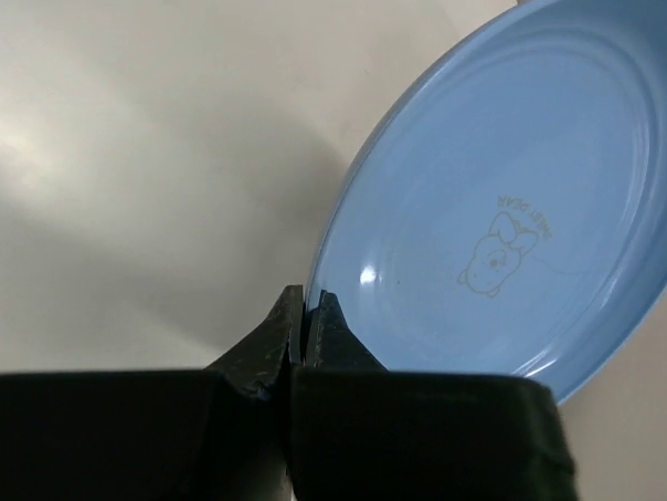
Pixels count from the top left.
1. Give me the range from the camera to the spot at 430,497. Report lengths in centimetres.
2.9
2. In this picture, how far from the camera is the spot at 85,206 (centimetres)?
27.3
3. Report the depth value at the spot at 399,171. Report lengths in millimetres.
143
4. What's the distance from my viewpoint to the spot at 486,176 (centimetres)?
16.2
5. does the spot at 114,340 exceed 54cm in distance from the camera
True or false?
false
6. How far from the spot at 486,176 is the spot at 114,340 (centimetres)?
26.4
